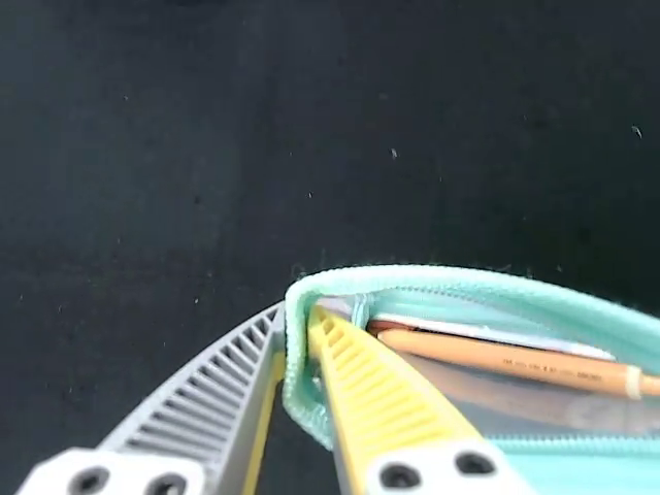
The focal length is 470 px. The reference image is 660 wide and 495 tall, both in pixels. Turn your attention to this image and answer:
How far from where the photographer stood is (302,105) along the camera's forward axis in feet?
1.022

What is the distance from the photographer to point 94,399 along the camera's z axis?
0.912ft

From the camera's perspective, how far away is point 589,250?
0.293 m

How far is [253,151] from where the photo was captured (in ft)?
1.004

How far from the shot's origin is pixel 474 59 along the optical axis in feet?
1.040

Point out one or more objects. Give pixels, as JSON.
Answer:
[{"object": "pencil", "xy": [505, 359]}]

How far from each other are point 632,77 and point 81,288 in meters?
0.383

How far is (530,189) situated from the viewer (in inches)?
11.82

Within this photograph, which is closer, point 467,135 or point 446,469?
point 446,469

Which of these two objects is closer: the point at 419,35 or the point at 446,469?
the point at 446,469

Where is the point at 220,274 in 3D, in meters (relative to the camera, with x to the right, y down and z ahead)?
(-0.061, 0.021, 0.291)

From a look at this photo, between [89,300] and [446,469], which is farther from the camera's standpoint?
[89,300]

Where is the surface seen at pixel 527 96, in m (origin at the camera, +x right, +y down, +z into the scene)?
(0.138, -0.096, 0.312)

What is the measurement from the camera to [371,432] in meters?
0.088

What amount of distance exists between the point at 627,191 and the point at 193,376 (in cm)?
30.5

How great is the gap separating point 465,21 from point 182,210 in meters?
0.230

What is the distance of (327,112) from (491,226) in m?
0.129

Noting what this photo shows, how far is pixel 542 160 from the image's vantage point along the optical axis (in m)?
0.304
